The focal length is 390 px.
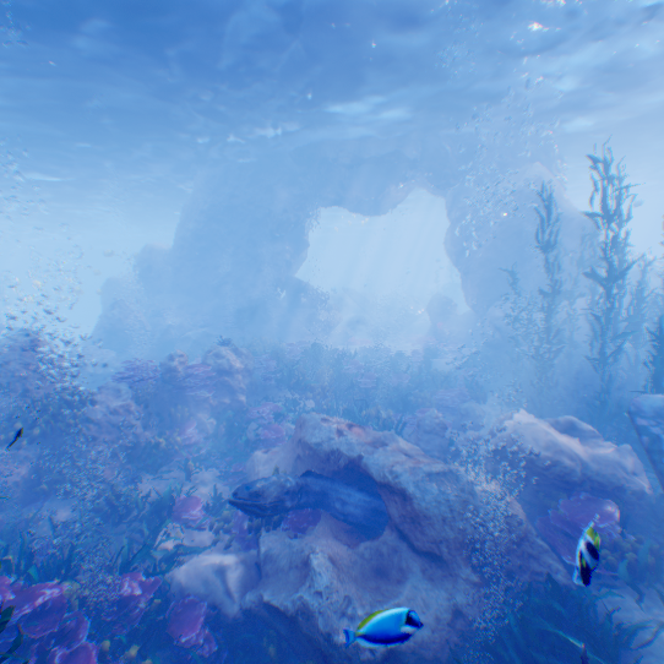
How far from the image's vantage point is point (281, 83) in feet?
49.2

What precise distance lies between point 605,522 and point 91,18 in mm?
16796

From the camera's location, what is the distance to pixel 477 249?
23.2m

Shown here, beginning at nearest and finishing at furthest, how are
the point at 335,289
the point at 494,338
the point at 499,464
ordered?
1. the point at 499,464
2. the point at 494,338
3. the point at 335,289

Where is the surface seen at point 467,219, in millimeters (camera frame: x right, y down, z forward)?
(8291, -6825, 24443)

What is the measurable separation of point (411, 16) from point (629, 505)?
45.1 feet

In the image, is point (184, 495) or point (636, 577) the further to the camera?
point (184, 495)

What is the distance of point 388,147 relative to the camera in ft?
71.1

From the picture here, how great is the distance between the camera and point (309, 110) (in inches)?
697

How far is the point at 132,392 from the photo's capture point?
459 inches

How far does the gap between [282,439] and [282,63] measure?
12582 millimetres

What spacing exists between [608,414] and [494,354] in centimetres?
965

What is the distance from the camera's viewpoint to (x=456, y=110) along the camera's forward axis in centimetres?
1905

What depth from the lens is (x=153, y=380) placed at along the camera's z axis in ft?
39.7

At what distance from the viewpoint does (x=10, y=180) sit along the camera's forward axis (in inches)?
983

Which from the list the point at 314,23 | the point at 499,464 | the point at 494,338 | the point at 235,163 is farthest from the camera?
the point at 235,163

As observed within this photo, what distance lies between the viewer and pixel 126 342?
24250mm

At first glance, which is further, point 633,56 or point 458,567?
point 633,56

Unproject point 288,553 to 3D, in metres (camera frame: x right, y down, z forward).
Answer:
(-0.86, 4.37, 7.55)

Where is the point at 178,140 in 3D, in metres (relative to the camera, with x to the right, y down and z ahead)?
(-7.77, -9.64, 20.09)

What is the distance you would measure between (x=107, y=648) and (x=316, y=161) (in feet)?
74.2

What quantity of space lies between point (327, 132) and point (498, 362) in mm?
14619

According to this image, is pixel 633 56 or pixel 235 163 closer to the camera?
pixel 633 56
